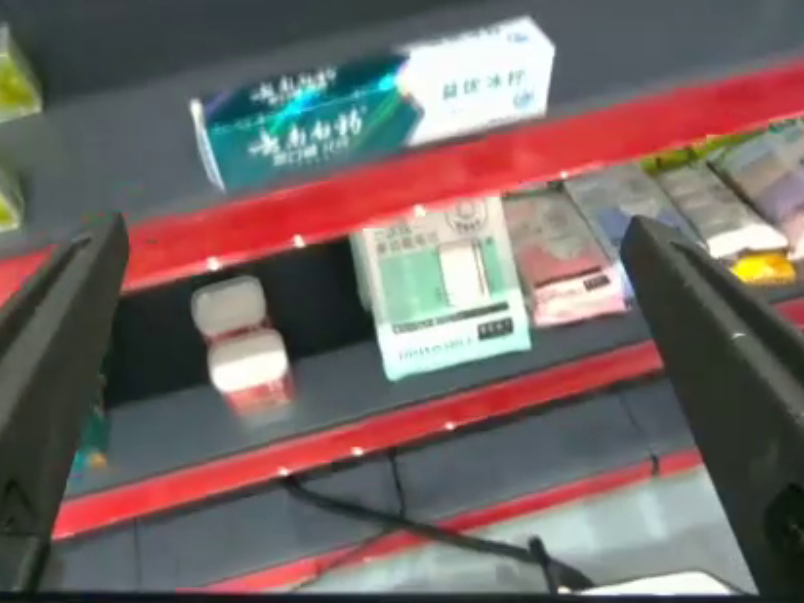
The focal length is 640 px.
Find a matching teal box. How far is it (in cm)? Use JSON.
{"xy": [371, 96], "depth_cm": 37.2}
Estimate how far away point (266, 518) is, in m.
0.982
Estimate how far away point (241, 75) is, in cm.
45.8
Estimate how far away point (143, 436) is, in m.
0.718
